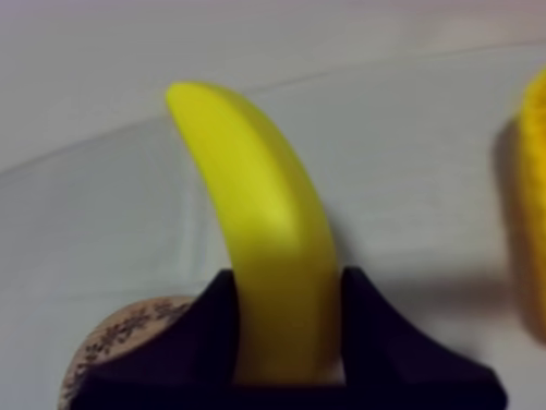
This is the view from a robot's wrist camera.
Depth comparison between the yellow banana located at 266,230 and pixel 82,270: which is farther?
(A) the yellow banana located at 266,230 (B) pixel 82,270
B
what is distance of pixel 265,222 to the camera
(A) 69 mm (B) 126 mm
B
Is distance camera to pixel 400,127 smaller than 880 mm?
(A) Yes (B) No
A
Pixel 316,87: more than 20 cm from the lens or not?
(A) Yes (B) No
A
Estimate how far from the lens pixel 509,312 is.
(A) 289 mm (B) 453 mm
A
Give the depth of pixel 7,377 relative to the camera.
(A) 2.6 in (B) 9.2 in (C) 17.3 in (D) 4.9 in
C
